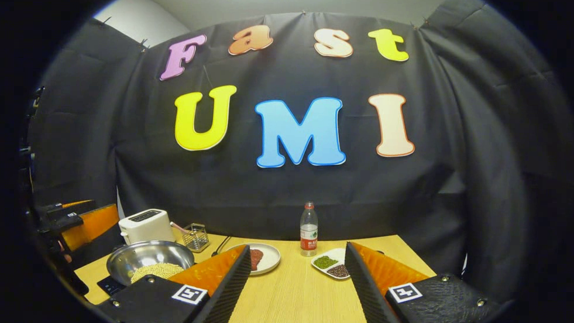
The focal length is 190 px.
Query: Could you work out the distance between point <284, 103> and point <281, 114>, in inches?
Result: Straight-line distance, point <284, 103> to point <281, 114>: 2.2 inches.
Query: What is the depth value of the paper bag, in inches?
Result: There isn't a paper bag in this view.
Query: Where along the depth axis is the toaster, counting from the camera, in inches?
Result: The toaster appears at a camera distance of 18.8 inches.
